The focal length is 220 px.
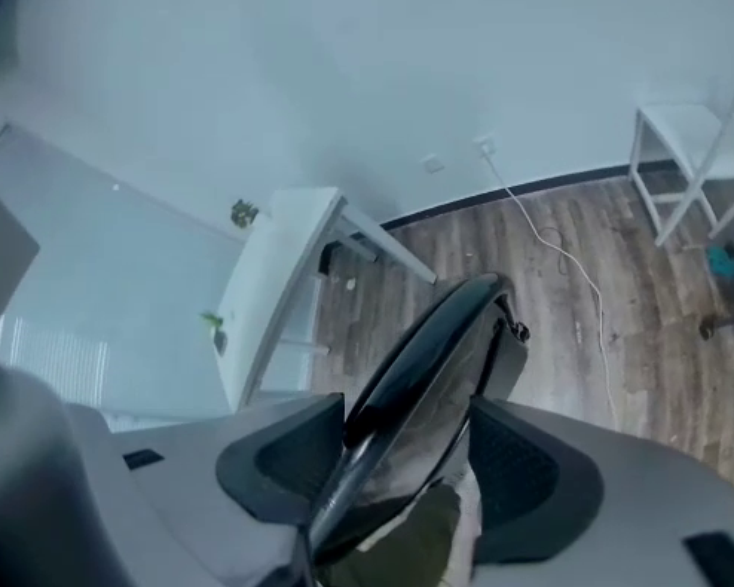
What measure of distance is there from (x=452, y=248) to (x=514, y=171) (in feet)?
1.714

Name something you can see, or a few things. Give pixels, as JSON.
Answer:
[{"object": "chair", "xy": [430, 346]}]

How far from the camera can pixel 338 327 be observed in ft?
5.177

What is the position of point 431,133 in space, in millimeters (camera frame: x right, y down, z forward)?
(248, -674, 784)

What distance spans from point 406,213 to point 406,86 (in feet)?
2.479

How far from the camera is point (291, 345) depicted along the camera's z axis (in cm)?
145.3

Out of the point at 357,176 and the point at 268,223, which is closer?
the point at 268,223

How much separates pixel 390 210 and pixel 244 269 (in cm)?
88.0

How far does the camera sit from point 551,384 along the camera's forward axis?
69.0cm

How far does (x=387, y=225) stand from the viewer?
1.462 metres

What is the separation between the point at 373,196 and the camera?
1.236 metres

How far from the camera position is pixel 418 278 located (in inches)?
49.65

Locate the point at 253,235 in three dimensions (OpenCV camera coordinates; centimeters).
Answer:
(-51.7, -25.6, 96.8)

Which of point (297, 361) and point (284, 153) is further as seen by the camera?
point (297, 361)

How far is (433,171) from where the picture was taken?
98.3cm

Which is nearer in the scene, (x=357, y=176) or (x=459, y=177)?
(x=459, y=177)

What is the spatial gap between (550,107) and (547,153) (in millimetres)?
235

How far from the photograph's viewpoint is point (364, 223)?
0.768 metres
